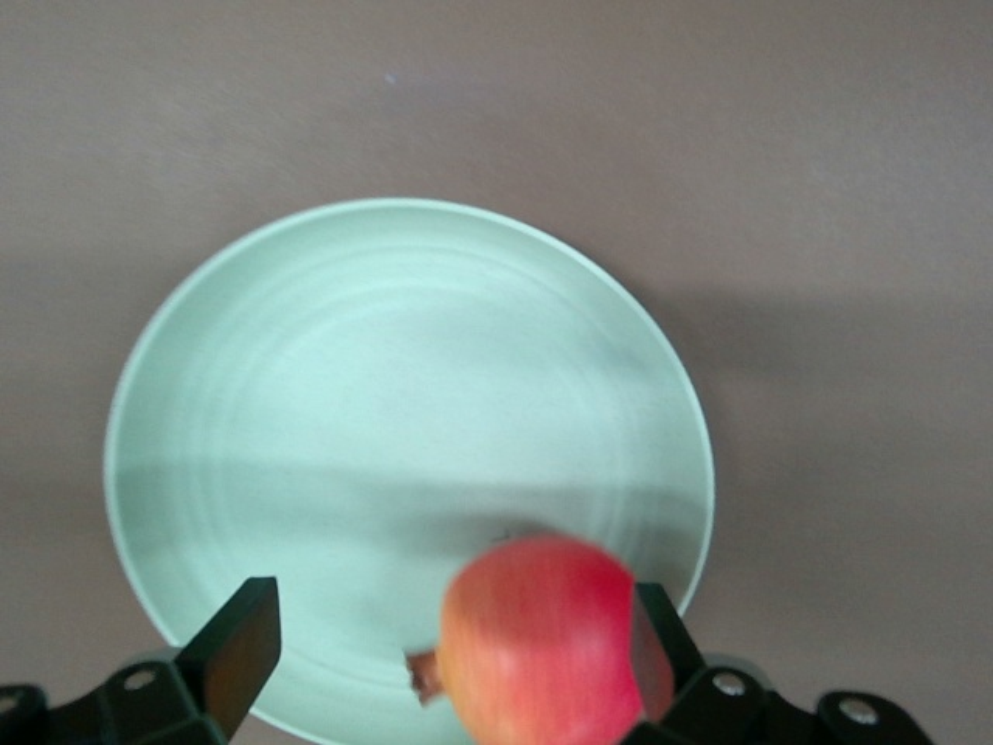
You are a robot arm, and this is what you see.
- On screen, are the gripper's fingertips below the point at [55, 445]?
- yes
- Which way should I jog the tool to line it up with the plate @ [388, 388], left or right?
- left
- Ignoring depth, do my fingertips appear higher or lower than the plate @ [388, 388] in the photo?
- lower
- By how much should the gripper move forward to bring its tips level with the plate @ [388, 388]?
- roughly 8 cm
